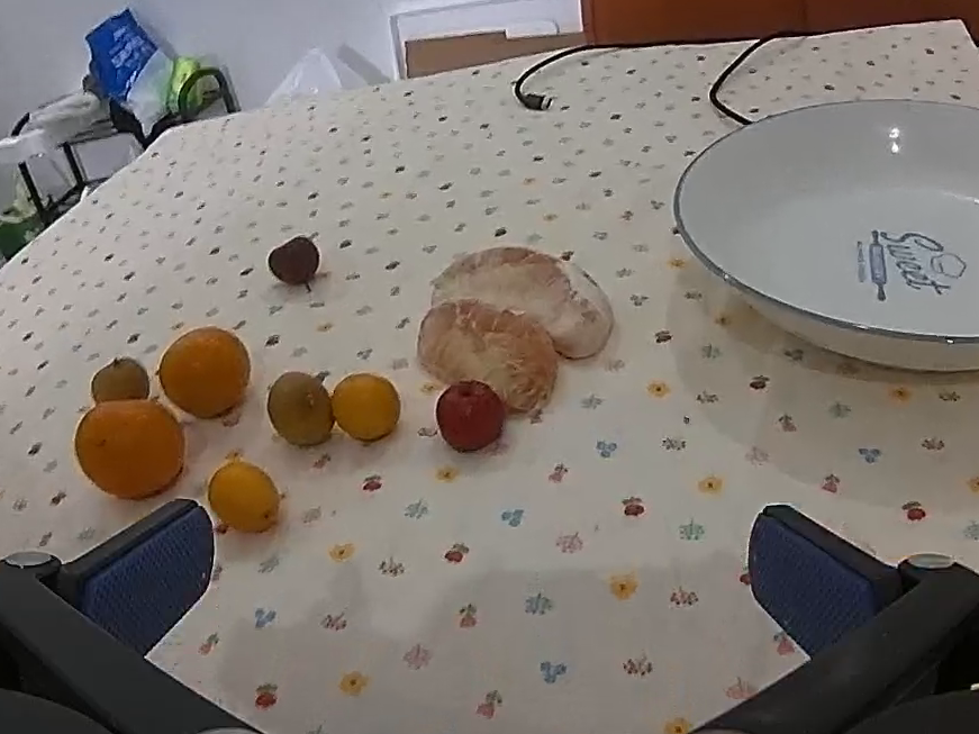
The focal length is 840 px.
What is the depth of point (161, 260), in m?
0.480
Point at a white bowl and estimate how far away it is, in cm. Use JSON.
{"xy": [936, 238], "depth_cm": 32.8}
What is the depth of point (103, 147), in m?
2.112
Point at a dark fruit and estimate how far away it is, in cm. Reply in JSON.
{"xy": [468, 416], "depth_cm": 28.2}
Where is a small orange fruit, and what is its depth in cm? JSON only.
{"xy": [130, 441], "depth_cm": 28.5}
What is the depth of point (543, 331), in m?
0.316
